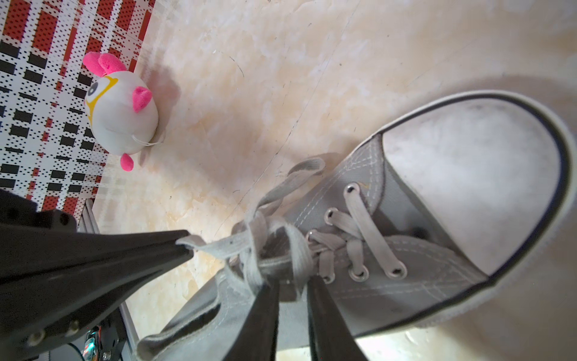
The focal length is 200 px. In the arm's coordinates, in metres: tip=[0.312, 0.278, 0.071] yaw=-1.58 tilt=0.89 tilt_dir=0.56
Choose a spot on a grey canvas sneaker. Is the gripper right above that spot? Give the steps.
Grey canvas sneaker: at (431, 216)
Where the gripper would land: (291, 292)
Error right in the image ≈ 0.059 m
Error up in the image ≈ 0.033 m
Image right, in the arm's axes = (cos(yaw), sin(yaw)) = (cos(-1.58), sin(-1.58)) = (-0.009, -1.000)
Image up, in the arm's axes = (-sin(yaw), cos(yaw)) = (1.000, -0.009)
Move = error right × image right + error up × image up = 0.059 × (-0.009, -1.000) + 0.033 × (1.000, -0.009) = (0.032, -0.059) m
New position = tip + move = (0.312, 0.278) + (0.032, -0.059) = (0.344, 0.219) m
Distance to move = √(0.032² + (-0.059)²) = 0.067 m
Lined up (within 0.02 m)? 0.067 ≥ 0.02, so no
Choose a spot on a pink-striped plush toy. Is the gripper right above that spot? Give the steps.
Pink-striped plush toy: at (119, 102)
Where the gripper would land: (291, 292)
Error right in the image ≈ -0.293 m
Error up in the image ≈ 0.193 m
Image right, in the arm's axes = (cos(yaw), sin(yaw)) = (cos(-1.58), sin(-1.58)) = (-0.009, -1.000)
Image up, in the arm's axes = (-sin(yaw), cos(yaw)) = (1.000, -0.009)
Move = error right × image right + error up × image up = -0.293 × (-0.009, -1.000) + 0.193 × (1.000, -0.009) = (0.196, 0.291) m
New position = tip + move = (0.312, 0.278) + (0.196, 0.291) = (0.508, 0.569) m
Distance to move = √(0.196² + 0.291²) = 0.351 m
Lined up (within 0.02 m)? 0.351 ≥ 0.02, so no
